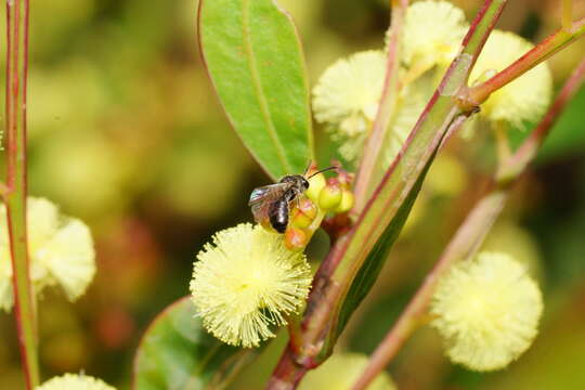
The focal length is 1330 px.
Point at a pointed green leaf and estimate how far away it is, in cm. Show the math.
Pixel: (377, 256)
Opposite edges: (334, 336), (431, 158)
Size in pixels = √((431 - 334)² + (336 - 158)²) = 203 px
Real size ≈ 1.7 cm
Depth = focal length × real size / size in pixels = 1330 × 1.7 / 203 = 11.1 cm
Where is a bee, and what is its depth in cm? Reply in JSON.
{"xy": [280, 199], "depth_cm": 11.1}
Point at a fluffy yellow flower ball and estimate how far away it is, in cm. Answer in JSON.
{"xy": [248, 284], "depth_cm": 11.1}
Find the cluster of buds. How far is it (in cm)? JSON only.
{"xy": [317, 206], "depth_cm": 11.3}
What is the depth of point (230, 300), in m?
0.111
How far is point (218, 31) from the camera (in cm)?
12.3
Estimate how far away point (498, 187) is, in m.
0.137
